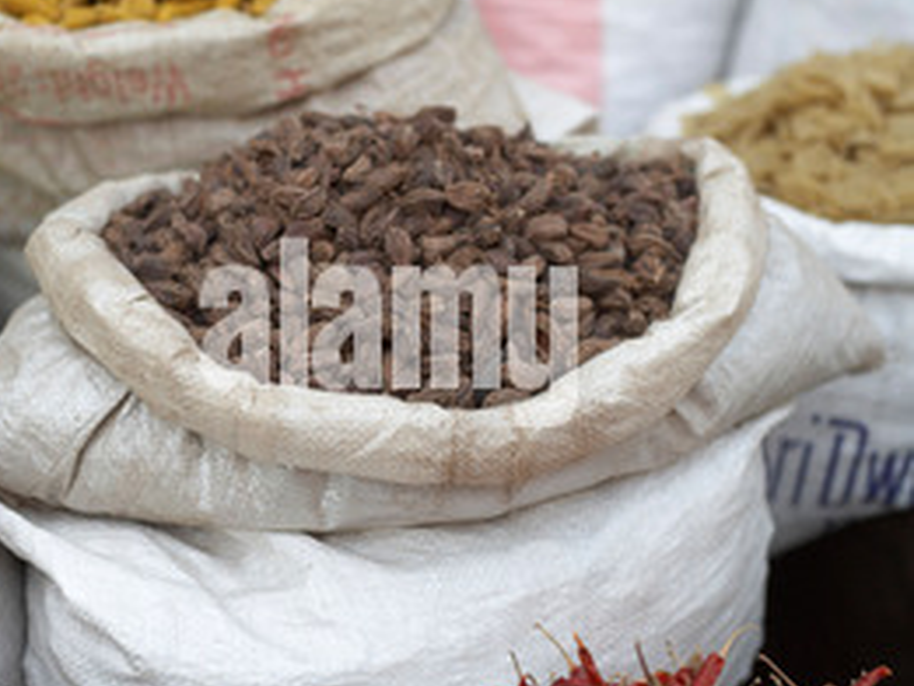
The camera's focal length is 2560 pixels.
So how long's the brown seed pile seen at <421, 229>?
approximately 0.38 m
